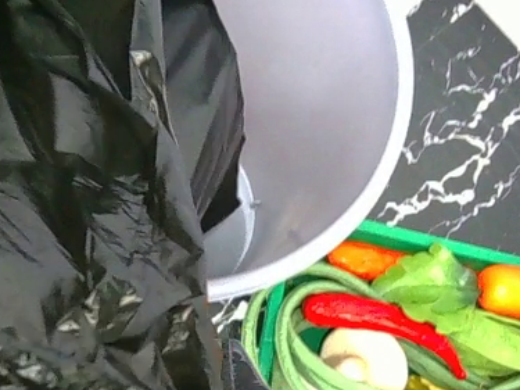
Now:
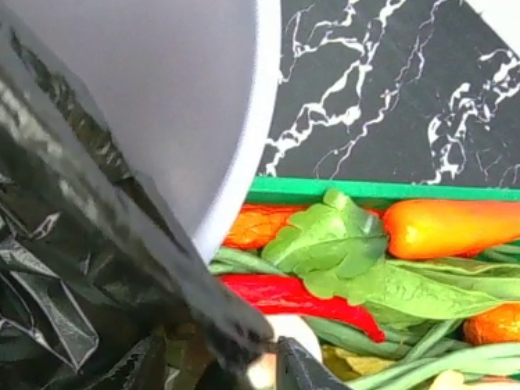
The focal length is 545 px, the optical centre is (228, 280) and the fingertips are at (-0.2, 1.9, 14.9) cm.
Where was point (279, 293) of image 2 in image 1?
[380, 313]
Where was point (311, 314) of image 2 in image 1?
[404, 336]
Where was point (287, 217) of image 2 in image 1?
[397, 258]
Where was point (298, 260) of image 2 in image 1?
[401, 294]
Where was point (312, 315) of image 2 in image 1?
[405, 338]
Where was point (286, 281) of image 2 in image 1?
[388, 307]
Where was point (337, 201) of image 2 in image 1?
[440, 254]
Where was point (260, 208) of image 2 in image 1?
[375, 248]
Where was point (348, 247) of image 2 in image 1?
[444, 291]
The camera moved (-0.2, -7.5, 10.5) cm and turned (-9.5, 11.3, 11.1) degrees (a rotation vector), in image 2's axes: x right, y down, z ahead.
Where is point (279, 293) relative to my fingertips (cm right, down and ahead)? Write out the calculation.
Match in image 1: (380, 313)
Lens distortion: small
With the camera's turn undone = (380, 313) rotated by (9.5, -11.3, -11.1) degrees = (265, 204)
Shift in y = 204 − 293 = -89 px
Pixels from centre = 204 − 280 = -76 px
Depth = (focal length × move down − pixels from centre × move ahead) / shift = (545 × (-7.5) − (-76) × 10.5) / (-89) = (-4087.5 − (-798)) / (-89) = -3289.5 / (-89) = 37.0 cm
Right of the camera = (x − centre x) × depth / focal length = (279 − 228) × 37.0 / 545 = 3.5 cm
Down from the camera = (y − centre y) × depth / focal length = (293 − 280) × 37.0 / 545 = 0.9 cm
From the fingertips = (right, down, depth) − fingertips = (3.5, 0.9, 37.0) − (-0.2, 1.9, 14.9) = (3.7, -1.0, 22.1) cm
Between the fingers? no
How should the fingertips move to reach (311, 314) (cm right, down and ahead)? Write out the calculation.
Match in image 1: (404, 336)
Lens distortion: small
With the camera's turn undone = (404, 336) rotated by (9.5, -11.3, -11.1) degrees = (290, 222)
Shift in y = 222 − 314 = -92 px
Pixels from centre = 222 − 280 = -58 px
Depth = (focal length × move down − pixels from centre × move ahead) / shift = (545 × (-7.5) − (-58) × 10.5) / (-92) = (-4087.5 − (-609)) / (-92) = -3478.5 / (-92) = 37.8 cm
Right of the camera = (x − centre x) × depth / focal length = (311 − 228) × 37.8 / 545 = 5.8 cm
Down from the camera = (y − centre y) × depth / focal length = (314 − 280) × 37.8 / 545 = 2.4 cm
From the fingertips = (right, down, depth) − fingertips = (5.8, 2.4, 37.8) − (-0.2, 1.9, 14.9) = (6.0, 0.5, 22.9) cm
Between the fingers? no
